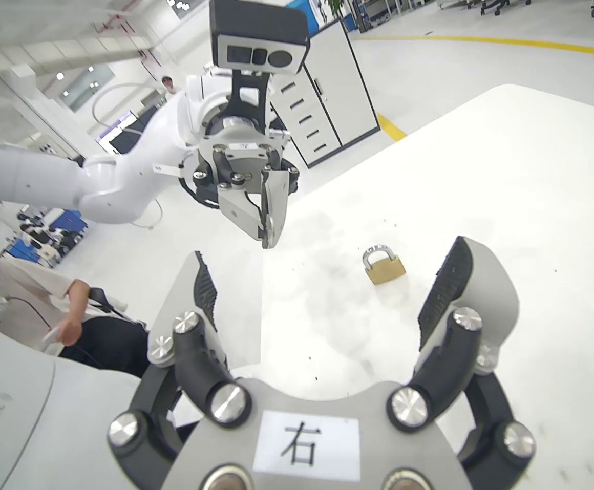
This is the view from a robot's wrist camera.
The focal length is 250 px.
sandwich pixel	not in the image
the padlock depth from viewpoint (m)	0.3
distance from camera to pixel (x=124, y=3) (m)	4.7
